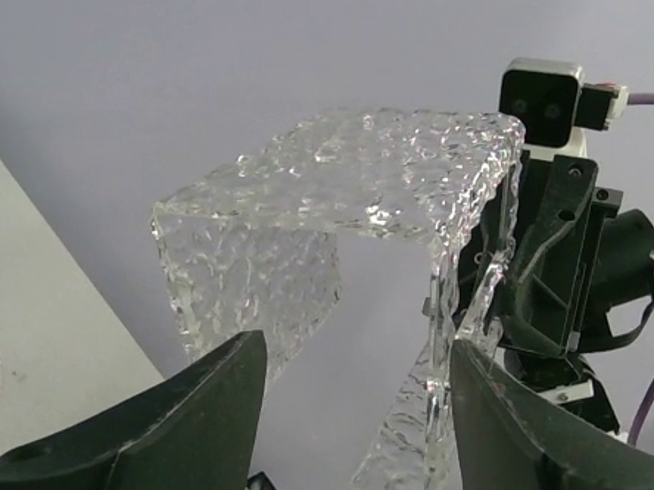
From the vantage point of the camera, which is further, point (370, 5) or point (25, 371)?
point (370, 5)

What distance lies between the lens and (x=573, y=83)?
0.30 metres

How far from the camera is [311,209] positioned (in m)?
0.14

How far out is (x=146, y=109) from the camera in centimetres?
70.3

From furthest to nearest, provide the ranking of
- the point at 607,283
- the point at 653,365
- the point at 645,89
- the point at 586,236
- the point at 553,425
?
the point at 653,365
the point at 645,89
the point at 607,283
the point at 586,236
the point at 553,425

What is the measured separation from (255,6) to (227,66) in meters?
0.07

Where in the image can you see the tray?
(422, 408)

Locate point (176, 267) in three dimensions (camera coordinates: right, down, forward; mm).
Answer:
(-39, 6, 153)

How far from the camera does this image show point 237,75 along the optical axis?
26.91 inches

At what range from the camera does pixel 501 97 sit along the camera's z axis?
315mm

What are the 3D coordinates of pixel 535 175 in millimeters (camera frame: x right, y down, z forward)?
(109, -36, 297)

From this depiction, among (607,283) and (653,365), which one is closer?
(607,283)

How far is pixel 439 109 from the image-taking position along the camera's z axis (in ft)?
2.21

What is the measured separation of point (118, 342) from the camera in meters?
0.71

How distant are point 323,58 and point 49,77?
1.043 feet

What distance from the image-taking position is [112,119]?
709 millimetres

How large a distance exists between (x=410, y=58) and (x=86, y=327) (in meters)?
0.48

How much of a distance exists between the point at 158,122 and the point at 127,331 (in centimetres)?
25.8
